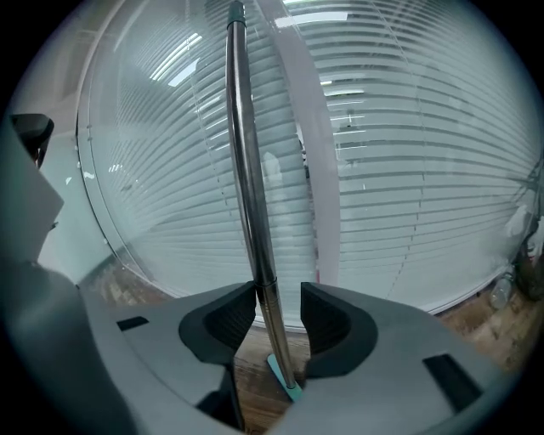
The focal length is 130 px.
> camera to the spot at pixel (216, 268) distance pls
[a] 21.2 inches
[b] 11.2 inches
b
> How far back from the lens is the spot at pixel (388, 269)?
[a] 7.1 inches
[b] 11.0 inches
a
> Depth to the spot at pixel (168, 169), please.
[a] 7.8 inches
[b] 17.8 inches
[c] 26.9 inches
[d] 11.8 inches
a
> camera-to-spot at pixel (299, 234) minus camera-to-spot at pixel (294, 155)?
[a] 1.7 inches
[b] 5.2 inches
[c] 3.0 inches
a
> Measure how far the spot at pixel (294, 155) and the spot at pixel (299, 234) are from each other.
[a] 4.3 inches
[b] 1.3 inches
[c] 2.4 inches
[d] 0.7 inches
a
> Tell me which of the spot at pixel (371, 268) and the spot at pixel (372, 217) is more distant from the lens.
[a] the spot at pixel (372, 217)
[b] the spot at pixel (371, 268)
b
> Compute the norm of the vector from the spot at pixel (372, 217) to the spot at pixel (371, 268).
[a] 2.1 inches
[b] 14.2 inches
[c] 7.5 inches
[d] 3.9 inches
d
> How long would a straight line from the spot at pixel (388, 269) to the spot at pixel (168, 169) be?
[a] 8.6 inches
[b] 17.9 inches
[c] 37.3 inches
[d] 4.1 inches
b
